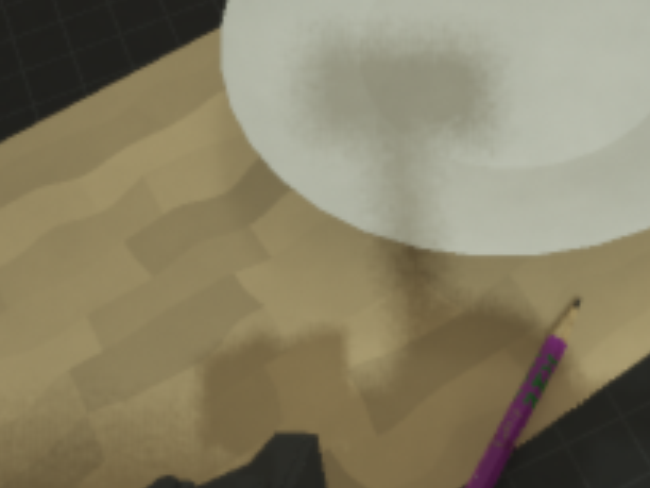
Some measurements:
How far is the plate near (517,33) from me, looking through this camera in centimetres? Roughly is fine.
31
Find the depth of pixel (568,164). I need it in centimetres. Roughly is fine.
27
How far is pixel (100,355) from where the picture was taken in centimetres? Roughly is fine.
29
